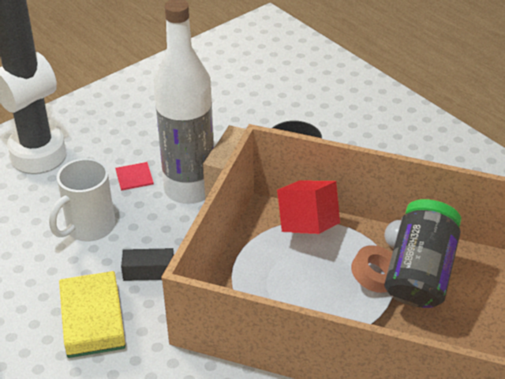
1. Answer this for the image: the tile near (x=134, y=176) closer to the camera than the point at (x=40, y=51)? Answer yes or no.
Yes.
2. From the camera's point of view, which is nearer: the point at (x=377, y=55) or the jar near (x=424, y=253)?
jar near (x=424, y=253)
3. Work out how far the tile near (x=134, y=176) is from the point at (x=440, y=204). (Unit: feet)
1.5
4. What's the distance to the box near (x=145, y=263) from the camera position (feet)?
4.2
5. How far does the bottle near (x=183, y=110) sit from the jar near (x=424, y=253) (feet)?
1.2
